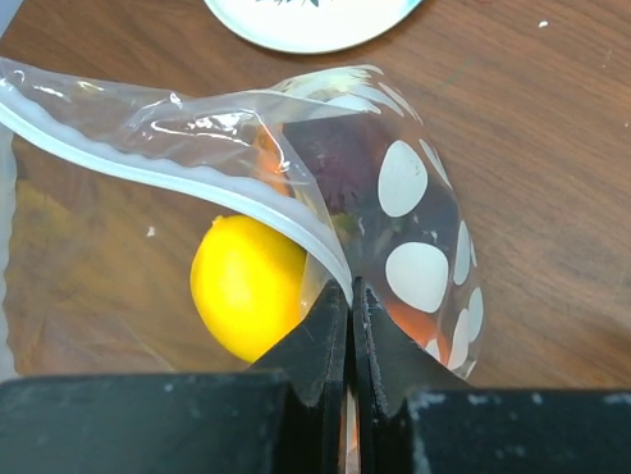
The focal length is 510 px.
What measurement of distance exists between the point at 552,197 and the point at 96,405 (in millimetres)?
335

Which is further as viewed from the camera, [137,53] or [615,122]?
[137,53]

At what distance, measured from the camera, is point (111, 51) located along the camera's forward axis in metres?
0.42

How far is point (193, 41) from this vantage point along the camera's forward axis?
400 mm

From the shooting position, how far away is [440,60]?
1.135 ft

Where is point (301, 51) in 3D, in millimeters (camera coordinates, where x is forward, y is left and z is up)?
(363, 10, 134)

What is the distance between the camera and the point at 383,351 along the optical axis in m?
0.09

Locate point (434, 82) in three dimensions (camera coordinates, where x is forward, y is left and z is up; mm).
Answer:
(346, -84, 108)

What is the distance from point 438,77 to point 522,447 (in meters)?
0.35

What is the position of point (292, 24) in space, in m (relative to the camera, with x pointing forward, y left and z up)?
(0.369, 0.017, 0.155)

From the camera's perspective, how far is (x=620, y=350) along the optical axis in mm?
303

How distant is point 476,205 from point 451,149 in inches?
1.68

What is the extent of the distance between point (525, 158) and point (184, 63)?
26.7 centimetres

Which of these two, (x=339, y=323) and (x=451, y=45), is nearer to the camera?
(x=339, y=323)

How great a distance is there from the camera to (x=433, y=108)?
1.132ft

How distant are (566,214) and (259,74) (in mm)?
242

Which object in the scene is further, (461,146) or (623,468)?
(461,146)

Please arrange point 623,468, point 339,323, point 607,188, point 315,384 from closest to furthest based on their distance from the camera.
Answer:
point 623,468 → point 315,384 → point 339,323 → point 607,188

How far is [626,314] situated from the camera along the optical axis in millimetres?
303

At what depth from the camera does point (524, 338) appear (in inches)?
12.56

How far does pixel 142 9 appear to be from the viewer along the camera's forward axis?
41.4cm

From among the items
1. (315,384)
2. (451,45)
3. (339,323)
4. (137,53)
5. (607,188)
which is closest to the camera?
(315,384)

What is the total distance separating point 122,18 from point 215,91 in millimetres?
109
